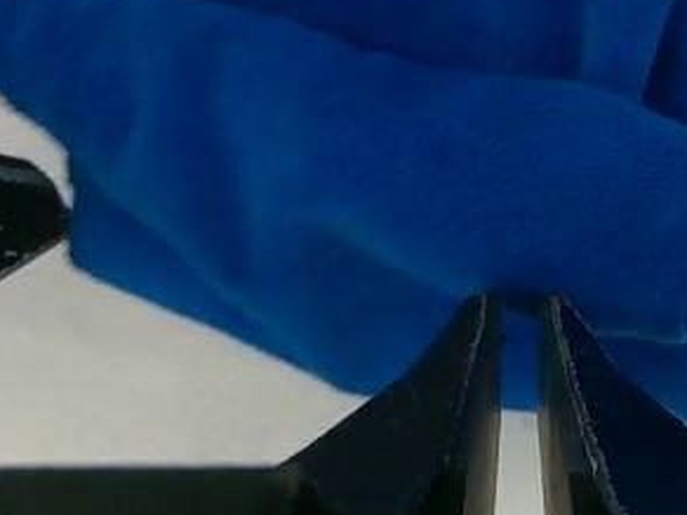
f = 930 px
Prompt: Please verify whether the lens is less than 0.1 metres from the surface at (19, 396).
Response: no

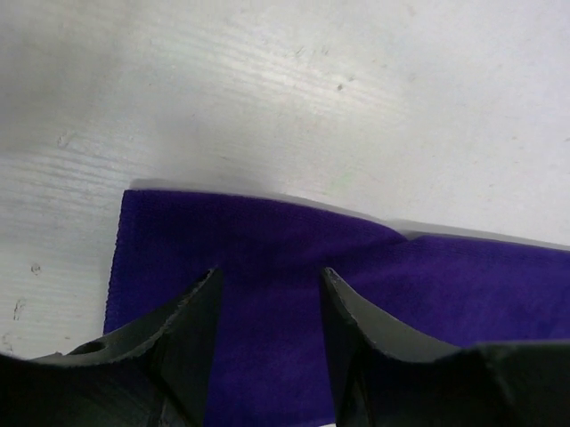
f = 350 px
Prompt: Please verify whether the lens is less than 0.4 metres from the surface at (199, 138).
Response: yes

